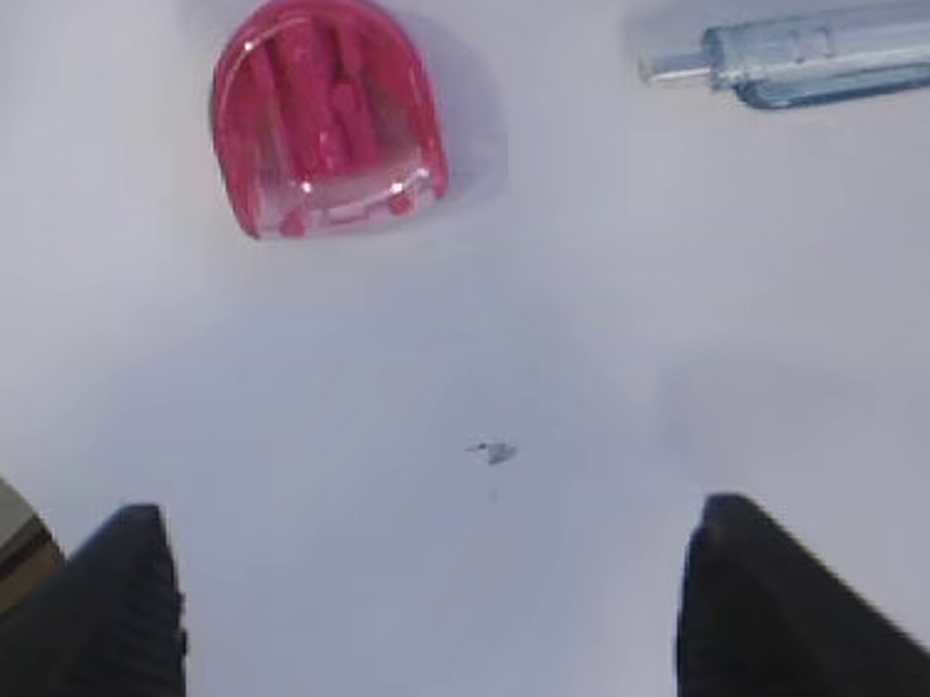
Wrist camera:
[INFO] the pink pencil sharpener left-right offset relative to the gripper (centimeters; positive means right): -1.4
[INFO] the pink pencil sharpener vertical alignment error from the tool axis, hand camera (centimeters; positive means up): +1.3
